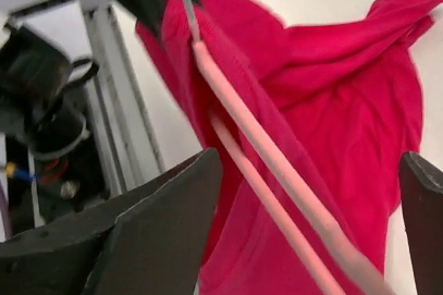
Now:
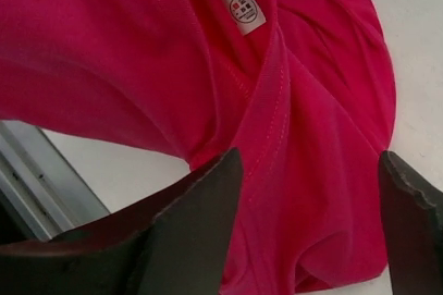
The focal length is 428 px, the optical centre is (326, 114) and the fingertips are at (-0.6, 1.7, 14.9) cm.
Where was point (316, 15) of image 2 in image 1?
[380, 109]
